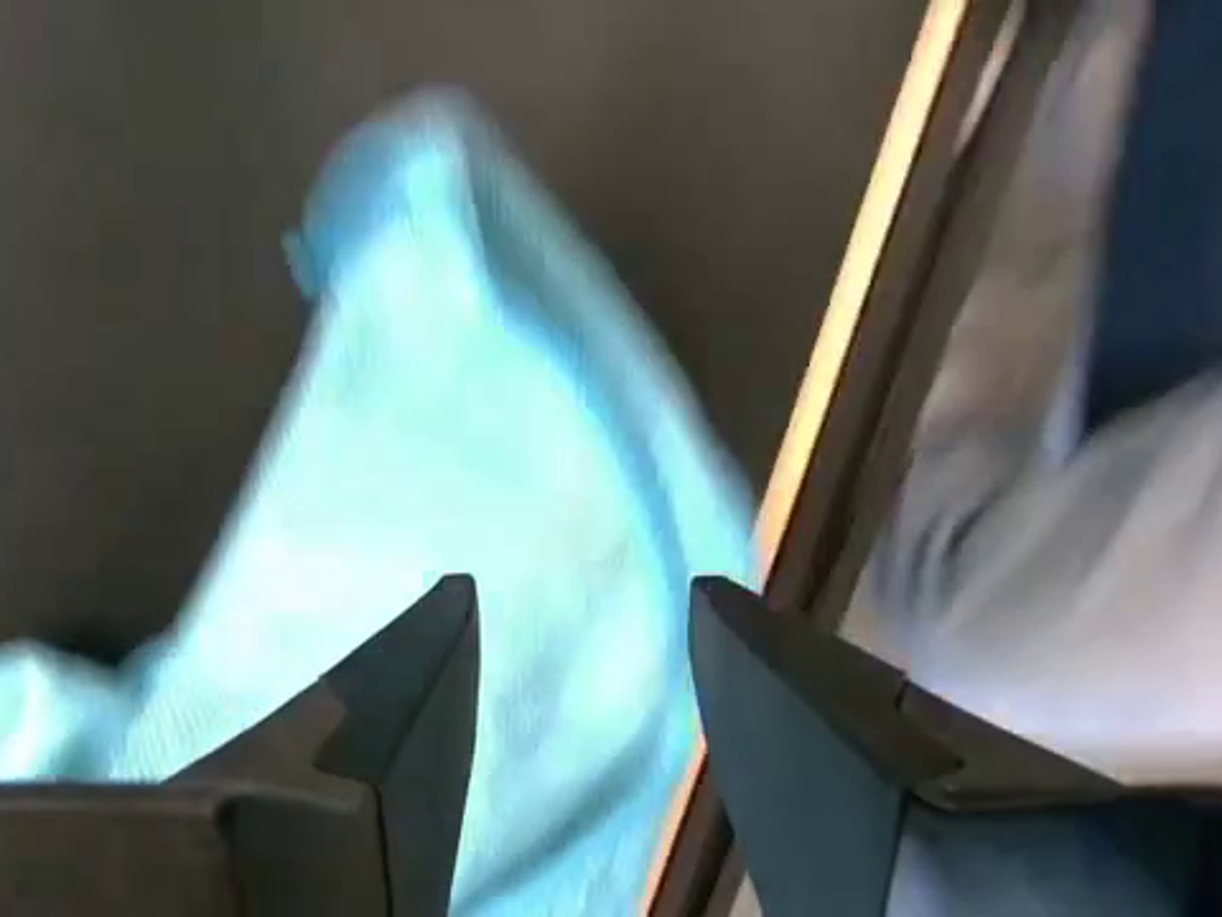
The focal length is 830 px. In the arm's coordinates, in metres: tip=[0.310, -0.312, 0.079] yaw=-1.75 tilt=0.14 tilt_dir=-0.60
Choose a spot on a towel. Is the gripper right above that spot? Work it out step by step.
Towel: pixel (428, 459)
Where the gripper would land: (542, 483)
Gap right in the picture ~ -0.024 m
Gap up in the picture ~ 0.005 m
Picture right, in the arm's axes = (cos(yaw), sin(yaw)) = (cos(-1.75), sin(-1.75)) = (-0.178, -0.984)
Picture up, in the arm's axes = (-sin(yaw), cos(yaw)) = (0.984, -0.178)
Move = gap right * picture right + gap up * picture up = -0.024 * (-0.178, -0.984) + 0.005 * (0.984, -0.178) = (0.009, 0.023) m
Goal = tip + move = (0.310, -0.312) + (0.009, 0.023) = (0.319, -0.289) m
Distance to move = sqrt(0.009**2 + 0.023**2) = 0.025 m
Lined up (within 0.02 m)? 0.025 >= 0.02, so no
